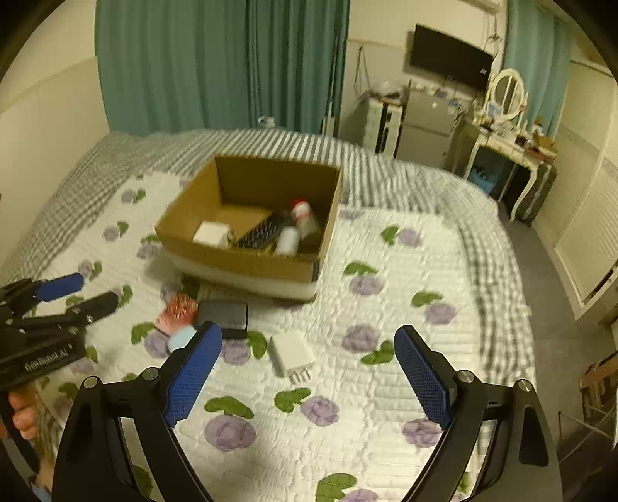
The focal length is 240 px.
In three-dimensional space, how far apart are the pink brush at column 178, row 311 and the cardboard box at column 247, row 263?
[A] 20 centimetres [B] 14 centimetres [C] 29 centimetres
[B]

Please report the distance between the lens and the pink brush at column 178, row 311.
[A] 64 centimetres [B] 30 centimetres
[B]

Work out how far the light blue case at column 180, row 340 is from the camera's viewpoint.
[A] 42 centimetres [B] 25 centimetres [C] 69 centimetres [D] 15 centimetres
[B]

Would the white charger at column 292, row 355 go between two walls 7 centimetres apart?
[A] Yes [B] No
[A]

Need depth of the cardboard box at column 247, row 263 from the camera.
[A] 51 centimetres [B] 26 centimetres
[B]

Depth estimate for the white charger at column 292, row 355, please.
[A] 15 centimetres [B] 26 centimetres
[B]

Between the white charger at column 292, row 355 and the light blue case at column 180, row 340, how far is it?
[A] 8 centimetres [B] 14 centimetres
[B]

